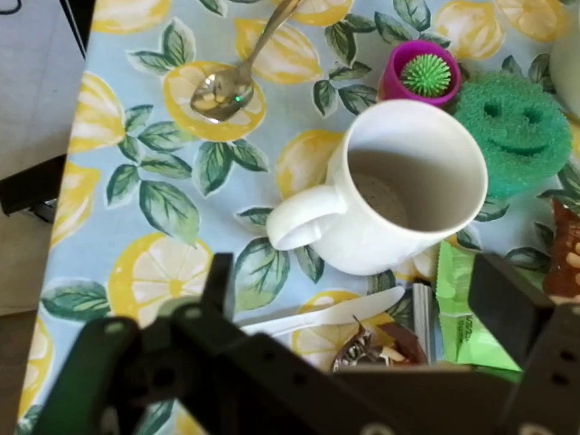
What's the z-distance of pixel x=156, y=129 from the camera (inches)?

That's 12.8 in.

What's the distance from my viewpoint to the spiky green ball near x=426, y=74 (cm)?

The spiky green ball near x=426, y=74 sits about 35.2 cm away.

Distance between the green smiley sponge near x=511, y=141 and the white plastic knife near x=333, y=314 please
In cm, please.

~18.9 cm

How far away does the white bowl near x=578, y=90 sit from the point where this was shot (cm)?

It's roughly 37.6 cm from the lens.

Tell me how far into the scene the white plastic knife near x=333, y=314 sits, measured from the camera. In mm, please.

The white plastic knife near x=333, y=314 sits about 300 mm away.

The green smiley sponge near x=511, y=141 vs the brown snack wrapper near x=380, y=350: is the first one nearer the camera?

no

